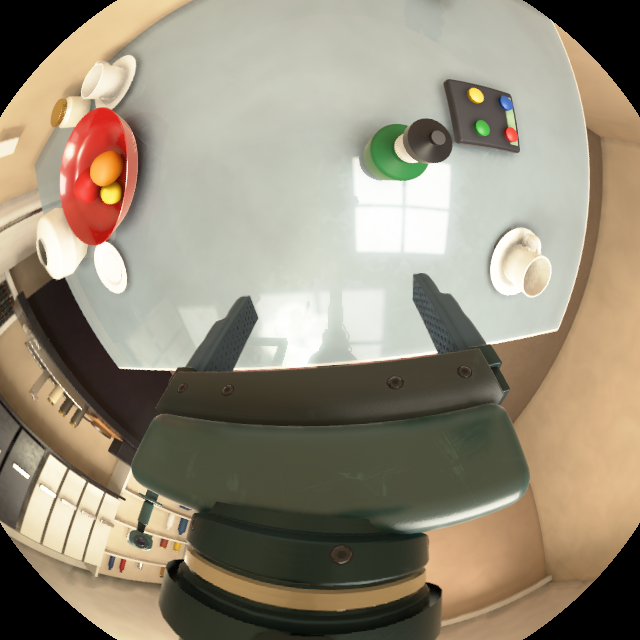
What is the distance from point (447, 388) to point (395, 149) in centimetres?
28.4

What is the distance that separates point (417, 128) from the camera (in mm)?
146

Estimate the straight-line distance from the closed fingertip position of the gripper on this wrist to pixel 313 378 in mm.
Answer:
93

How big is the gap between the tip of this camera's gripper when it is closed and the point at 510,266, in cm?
48.9

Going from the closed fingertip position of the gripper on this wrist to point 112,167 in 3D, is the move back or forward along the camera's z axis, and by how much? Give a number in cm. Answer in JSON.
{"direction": "forward", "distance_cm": 12.8}

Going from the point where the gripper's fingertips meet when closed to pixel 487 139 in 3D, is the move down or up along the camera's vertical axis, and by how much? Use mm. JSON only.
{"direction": "up", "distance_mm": 323}

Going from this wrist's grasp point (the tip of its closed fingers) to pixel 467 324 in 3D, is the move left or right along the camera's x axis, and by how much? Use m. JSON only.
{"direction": "right", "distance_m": 0.058}

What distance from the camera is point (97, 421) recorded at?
1.115m

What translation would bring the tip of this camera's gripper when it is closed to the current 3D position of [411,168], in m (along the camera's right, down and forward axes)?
(0.119, -0.193, 0.097)

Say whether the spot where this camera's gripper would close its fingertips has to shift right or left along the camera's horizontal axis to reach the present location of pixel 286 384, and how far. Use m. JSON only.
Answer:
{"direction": "left", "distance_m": 0.017}

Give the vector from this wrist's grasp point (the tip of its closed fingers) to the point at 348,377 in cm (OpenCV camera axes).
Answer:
(0.1, 3.2, -8.9)

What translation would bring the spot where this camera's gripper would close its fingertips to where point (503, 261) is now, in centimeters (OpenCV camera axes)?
(42.6, -12.2, 25.3)

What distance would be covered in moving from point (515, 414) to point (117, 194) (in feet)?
13.513

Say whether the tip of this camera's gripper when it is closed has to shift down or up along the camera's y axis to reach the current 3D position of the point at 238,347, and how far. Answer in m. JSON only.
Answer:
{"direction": "down", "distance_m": 0.032}

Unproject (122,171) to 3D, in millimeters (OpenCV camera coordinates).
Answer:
(-493, -371, 329)

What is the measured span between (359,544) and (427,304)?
0.113 meters

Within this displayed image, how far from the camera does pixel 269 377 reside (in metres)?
0.068

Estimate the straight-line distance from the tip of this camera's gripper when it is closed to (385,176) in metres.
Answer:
0.254

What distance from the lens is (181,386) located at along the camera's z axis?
0.070 m

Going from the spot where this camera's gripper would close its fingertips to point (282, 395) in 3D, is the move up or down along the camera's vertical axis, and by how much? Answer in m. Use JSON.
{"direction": "down", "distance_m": 0.037}
